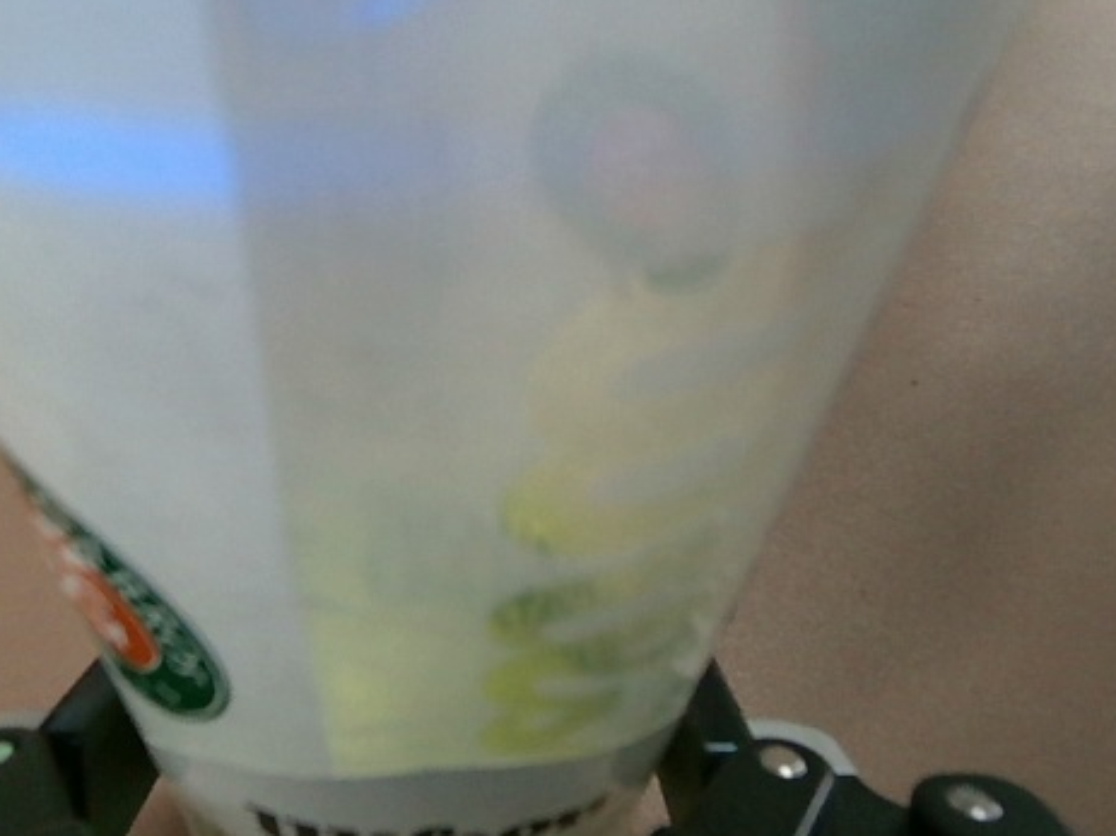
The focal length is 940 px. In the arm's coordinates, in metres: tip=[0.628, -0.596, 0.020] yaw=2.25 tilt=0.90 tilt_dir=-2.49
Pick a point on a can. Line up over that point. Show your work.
Can: at (420, 302)
Where the gripper would land: (418, 731)
Gap right in the image ≈ 0.004 m
Gap up in the image ≈ -0.029 m (measured parallel to the ground, though from here the point appears above the landing spot)
Image right, in the arm's axes = (cos(yaw), sin(yaw)) = (cos(2.25), sin(2.25)) = (-0.628, 0.778)
Image up, in the arm's axes = (-sin(yaw), cos(yaw)) = (-0.778, -0.628)
Move = gap right · image right + gap up · image up = 0.004 · (-0.628, 0.778) + (-0.029) · (-0.778, -0.628) = (0.020, 0.021) m
Goal = tip + move = (0.628, -0.596) + (0.020, 0.021) = (0.648, -0.575) m
Distance to move = √(0.020² + 0.021²) = 0.029 m
Already lined up (within 0.02 m)? 0.029 ≥ 0.02, so no
